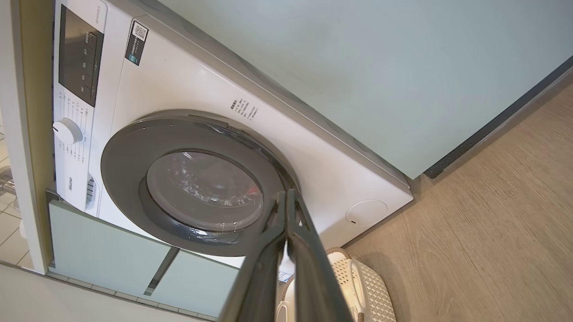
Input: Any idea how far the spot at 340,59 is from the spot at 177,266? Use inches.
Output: 34.8 in or so.
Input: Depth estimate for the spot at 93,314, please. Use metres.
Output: The spot at 93,314 sits about 0.893 m away.
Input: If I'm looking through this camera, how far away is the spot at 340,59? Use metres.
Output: The camera is 0.374 m from the spot at 340,59.
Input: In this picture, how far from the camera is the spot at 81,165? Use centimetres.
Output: Close to 53.6 cm.
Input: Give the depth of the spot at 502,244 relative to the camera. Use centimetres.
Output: Roughly 40.1 cm.
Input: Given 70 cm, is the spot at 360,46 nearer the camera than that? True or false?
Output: True
